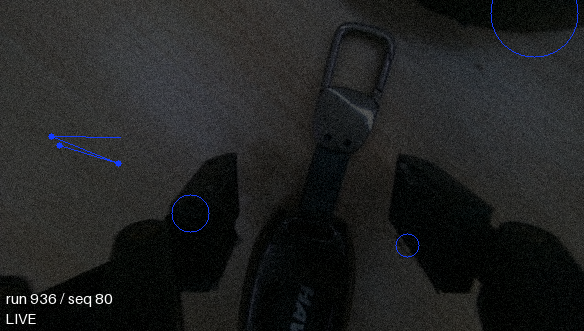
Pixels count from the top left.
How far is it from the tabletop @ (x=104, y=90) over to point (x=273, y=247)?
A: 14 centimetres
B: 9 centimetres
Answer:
B
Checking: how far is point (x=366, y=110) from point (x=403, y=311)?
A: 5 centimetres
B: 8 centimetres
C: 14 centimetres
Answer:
B
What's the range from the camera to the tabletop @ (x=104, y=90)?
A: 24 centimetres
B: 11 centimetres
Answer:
B
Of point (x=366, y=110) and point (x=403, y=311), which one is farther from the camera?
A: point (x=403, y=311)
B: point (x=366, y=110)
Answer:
A
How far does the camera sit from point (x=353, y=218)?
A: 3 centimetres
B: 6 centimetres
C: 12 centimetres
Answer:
C
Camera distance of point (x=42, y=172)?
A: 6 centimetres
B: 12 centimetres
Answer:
B
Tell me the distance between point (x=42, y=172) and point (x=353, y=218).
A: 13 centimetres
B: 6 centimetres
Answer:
A
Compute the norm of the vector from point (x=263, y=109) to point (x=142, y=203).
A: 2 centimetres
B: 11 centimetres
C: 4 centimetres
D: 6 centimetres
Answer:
D
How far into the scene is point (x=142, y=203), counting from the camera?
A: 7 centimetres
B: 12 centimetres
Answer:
B
